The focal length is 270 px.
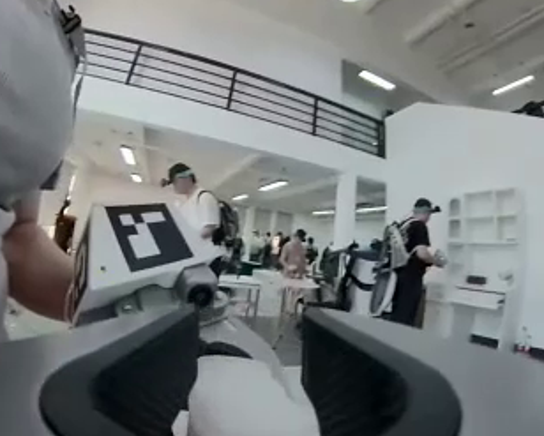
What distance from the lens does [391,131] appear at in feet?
14.791

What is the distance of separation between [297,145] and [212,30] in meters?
2.430

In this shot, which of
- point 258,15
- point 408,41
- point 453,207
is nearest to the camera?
point 453,207

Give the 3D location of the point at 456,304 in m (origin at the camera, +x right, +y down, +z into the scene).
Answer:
(2.109, 1.043, 2.756)

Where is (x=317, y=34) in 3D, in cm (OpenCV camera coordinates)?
(95.3, -357.0, 445.5)

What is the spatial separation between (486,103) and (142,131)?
8797mm

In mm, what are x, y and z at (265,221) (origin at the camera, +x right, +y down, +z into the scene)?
(-169, 104, 7530)

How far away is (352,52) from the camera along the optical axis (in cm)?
476.6

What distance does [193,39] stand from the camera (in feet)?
11.546

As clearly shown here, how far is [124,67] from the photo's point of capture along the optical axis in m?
3.019

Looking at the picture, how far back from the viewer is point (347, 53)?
15.491ft

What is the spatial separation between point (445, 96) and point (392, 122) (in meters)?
3.062

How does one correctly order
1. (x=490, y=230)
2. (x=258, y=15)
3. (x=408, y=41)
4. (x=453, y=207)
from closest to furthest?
1. (x=490, y=230)
2. (x=453, y=207)
3. (x=258, y=15)
4. (x=408, y=41)

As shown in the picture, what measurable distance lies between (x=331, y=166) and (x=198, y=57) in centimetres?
265.9

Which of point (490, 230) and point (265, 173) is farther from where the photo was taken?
point (265, 173)

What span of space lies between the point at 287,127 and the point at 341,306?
255.1 cm

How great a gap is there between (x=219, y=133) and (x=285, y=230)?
15.510ft

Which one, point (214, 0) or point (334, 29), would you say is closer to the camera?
point (214, 0)

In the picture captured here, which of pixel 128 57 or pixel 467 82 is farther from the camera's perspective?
pixel 467 82

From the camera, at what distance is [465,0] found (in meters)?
3.588

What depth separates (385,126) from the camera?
182.42 inches

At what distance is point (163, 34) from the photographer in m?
3.335

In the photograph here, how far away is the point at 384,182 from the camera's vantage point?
14.898 feet
